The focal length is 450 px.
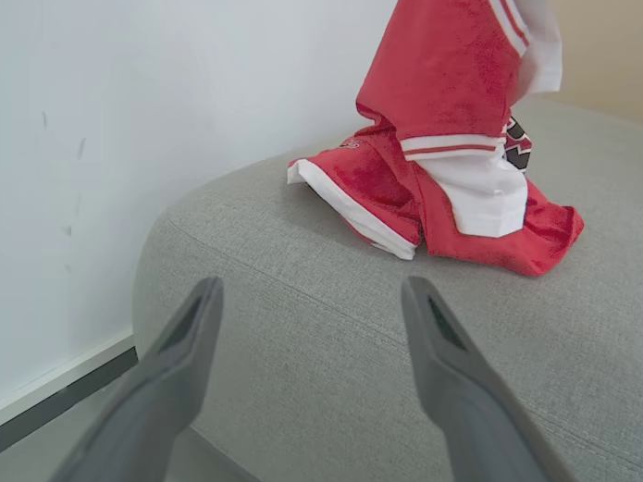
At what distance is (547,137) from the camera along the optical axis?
74.6 centimetres

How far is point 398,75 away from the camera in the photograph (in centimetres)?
36.9

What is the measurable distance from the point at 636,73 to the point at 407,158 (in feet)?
3.959

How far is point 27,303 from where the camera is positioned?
19.46 inches

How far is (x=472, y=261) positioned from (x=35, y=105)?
442 millimetres

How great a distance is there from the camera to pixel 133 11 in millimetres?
495

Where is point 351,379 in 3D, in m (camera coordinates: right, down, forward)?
(0.024, 0.108, 0.342)

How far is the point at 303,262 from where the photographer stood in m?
0.385

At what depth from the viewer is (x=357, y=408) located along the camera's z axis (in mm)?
340

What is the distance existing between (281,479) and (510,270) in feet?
0.933

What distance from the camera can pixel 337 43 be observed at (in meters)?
0.840

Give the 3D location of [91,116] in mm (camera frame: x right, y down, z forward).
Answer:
(-252, -137, 492)

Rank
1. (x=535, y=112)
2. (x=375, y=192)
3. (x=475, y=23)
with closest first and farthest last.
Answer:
(x=475, y=23) → (x=375, y=192) → (x=535, y=112)

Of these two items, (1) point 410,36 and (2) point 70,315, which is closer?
(1) point 410,36

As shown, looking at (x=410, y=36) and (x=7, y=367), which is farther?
(x=7, y=367)

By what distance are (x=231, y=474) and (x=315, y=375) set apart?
0.283 m

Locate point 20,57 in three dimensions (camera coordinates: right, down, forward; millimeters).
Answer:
(-280, -172, 415)

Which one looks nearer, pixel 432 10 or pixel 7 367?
pixel 432 10

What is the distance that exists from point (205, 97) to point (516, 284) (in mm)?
468

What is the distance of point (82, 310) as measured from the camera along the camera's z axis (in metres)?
0.562

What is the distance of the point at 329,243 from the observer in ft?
1.308

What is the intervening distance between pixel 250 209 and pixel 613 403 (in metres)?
0.333

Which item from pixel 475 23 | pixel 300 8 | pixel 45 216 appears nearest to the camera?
pixel 475 23
